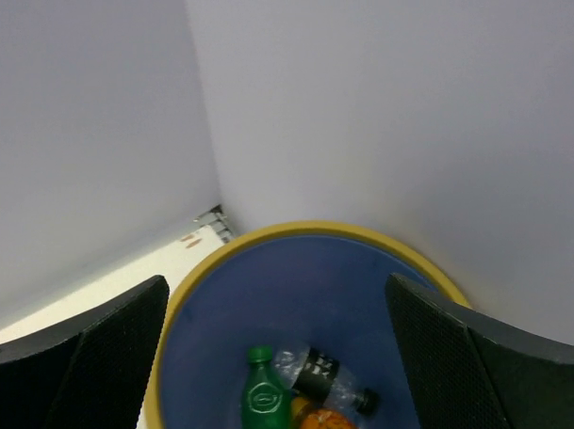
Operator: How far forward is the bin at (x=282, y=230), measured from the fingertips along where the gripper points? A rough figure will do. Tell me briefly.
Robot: Still 14 cm.
